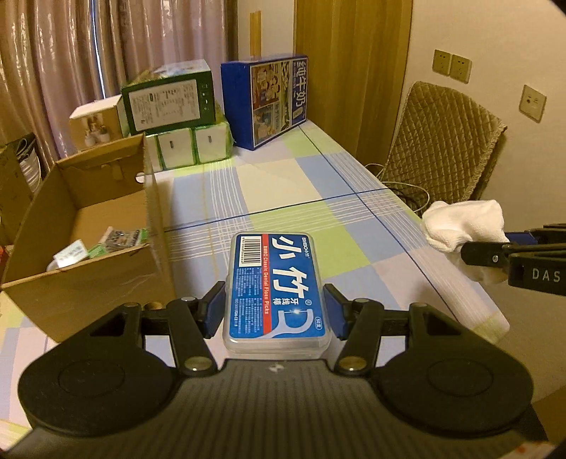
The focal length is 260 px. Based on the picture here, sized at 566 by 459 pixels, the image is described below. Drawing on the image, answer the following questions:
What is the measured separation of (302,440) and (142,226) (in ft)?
1.565

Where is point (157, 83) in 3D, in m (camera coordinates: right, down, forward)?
(-0.246, -0.291, 0.454)

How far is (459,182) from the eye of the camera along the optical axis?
2.311ft

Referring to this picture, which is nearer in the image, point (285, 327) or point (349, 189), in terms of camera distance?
point (285, 327)

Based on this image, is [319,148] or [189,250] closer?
[189,250]

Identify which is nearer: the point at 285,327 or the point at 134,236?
the point at 285,327

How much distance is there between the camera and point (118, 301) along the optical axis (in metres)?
0.254

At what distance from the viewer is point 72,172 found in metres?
0.418

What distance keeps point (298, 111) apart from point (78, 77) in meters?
1.326

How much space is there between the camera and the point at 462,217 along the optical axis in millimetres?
176

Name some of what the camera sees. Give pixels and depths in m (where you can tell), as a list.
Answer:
- checked tablecloth (283, 184): 0.546 m
- clear plastic floss box (278, 288)
- open cardboard box (88, 226): 0.433 m

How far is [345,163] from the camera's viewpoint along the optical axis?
2.019ft

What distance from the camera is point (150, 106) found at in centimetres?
48.0

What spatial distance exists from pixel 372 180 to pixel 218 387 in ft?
1.884

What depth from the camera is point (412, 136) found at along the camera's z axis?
0.869 m

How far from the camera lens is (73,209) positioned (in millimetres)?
446

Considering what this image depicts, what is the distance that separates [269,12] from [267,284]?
1.055m

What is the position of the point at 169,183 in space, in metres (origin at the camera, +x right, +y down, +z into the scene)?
(-0.234, -0.088, 0.546)
